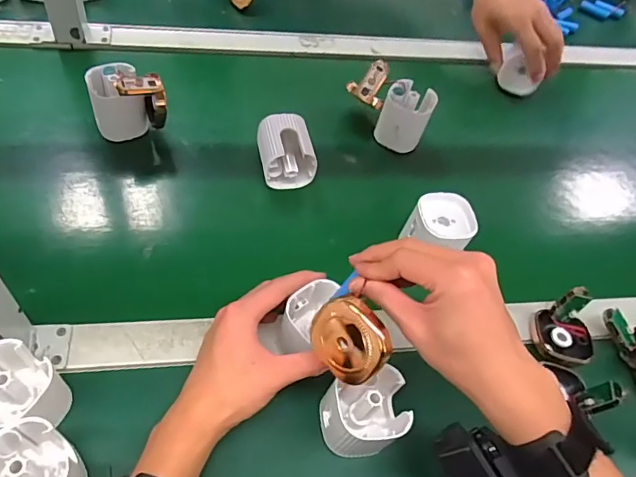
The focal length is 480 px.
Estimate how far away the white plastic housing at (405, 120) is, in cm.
58.3
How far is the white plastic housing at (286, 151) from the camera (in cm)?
53.5
